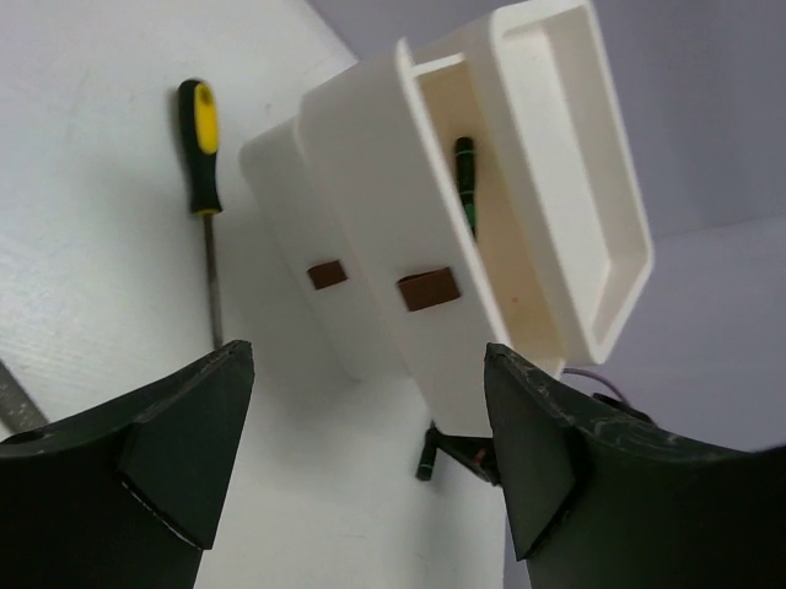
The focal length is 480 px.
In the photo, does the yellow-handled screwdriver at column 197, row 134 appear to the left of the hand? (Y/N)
Y.
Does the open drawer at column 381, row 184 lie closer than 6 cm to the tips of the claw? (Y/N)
N.
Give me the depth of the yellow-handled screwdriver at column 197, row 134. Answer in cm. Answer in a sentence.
In this image, the depth of the yellow-handled screwdriver at column 197, row 134 is roughly 37.9 cm.
